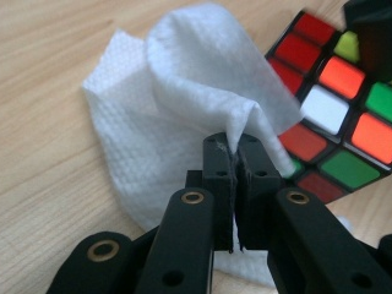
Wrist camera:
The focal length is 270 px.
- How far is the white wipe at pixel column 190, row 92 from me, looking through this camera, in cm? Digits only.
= 8.9
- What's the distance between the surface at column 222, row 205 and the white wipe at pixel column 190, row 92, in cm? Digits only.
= 3.9
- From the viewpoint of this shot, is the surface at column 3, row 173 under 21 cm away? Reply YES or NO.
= YES.
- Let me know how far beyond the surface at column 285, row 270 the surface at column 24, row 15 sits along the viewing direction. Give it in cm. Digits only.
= 10.6
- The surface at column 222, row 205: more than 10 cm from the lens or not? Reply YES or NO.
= NO.
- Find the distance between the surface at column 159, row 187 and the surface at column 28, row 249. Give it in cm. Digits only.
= 6.0
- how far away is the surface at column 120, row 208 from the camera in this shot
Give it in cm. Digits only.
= 11.8
